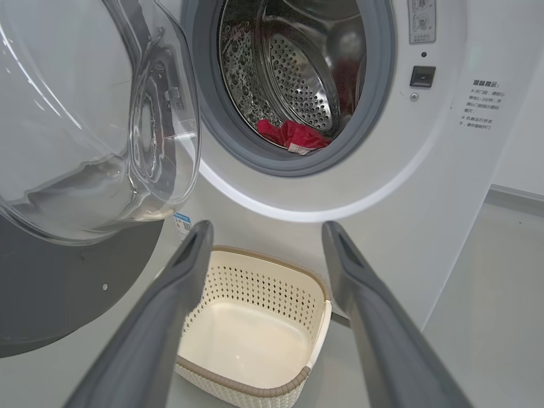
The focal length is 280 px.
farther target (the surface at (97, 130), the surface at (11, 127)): the surface at (97, 130)
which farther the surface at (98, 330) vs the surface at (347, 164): the surface at (98, 330)
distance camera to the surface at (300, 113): 765mm
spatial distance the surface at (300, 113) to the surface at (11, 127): 672mm
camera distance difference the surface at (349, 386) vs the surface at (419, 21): 187mm
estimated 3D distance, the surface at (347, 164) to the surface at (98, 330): 575mm
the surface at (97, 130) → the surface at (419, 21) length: 315mm
